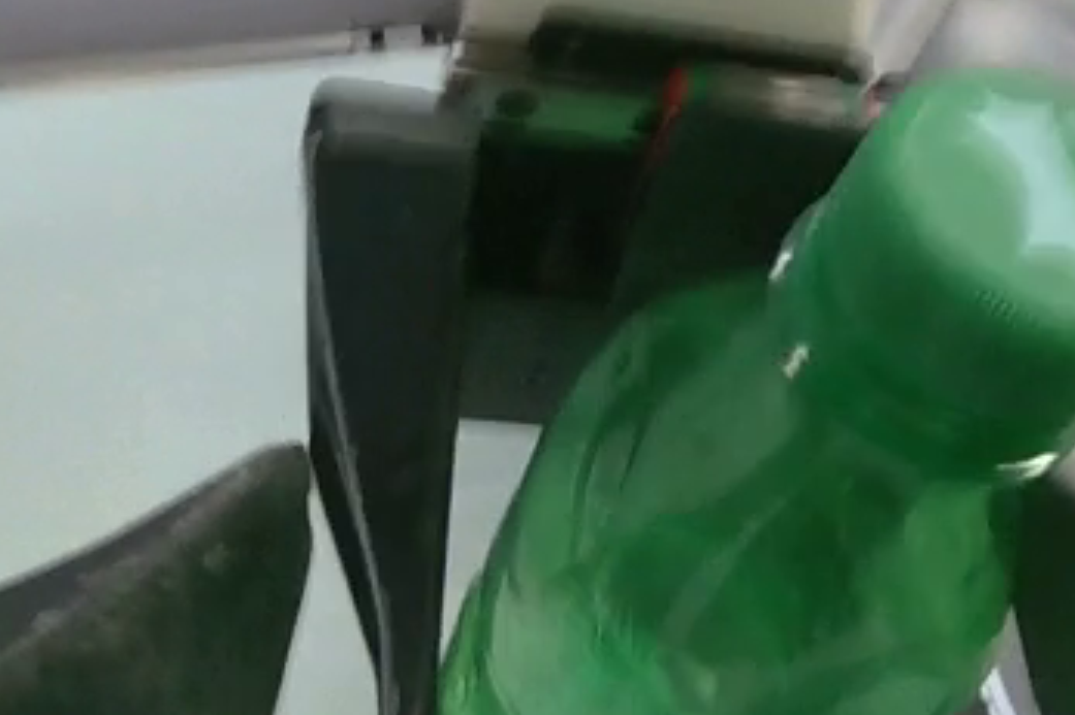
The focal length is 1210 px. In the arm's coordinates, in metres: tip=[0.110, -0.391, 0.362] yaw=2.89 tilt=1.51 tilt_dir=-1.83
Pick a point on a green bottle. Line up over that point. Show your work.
Green bottle: at (735, 602)
Going straight down, the gripper lands at: (651, 468)
Offset right in the image: about 0.007 m
Offset up in the image: about -0.026 m
Image right, in the arm's axes = (cos(yaw), sin(yaw)) = (cos(2.89), sin(2.89)) = (-0.969, 0.249)
Image up, in the arm's axes = (-sin(yaw), cos(yaw)) = (-0.249, -0.969)
Move = offset right * image right + offset up * image up = 0.007 * (-0.969, 0.249) + (-0.026) * (-0.249, -0.969) = (0.000, 0.027) m
New position = tip + move = (0.110, -0.391) + (0.000, 0.027) = (0.110, -0.364) m
Length of the move = sqrt(0.000^2 + 0.027^2) = 0.027 m
Lined up to begin with (within 0.02 m)? 0.027 >= 0.02, so no
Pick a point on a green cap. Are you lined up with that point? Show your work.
Green cap: at (999, 255)
Going straight down, the gripper lands at: (651, 468)
Offset right in the image: about 0.023 m
Offset up in the image: about -0.016 m (measured parallel to the ground, though from here the point appears above the landing spot)
Image right, in the arm's axes = (cos(yaw), sin(yaw)) = (cos(2.89), sin(2.89)) = (-0.969, 0.249)
Image up, in the arm's axes = (-sin(yaw), cos(yaw)) = (-0.249, -0.969)
Move = offset right * image right + offset up * image up = 0.023 * (-0.969, 0.249) + (-0.016) * (-0.249, -0.969) = (-0.018, 0.021) m
New position = tip + move = (0.110, -0.391) + (-0.018, 0.021) = (0.092, -0.370) m
Length of the move = sqrt((-0.018)^2 + 0.021^2) = 0.028 m
Lined up (within 0.02 m)? 0.028 >= 0.02, so no
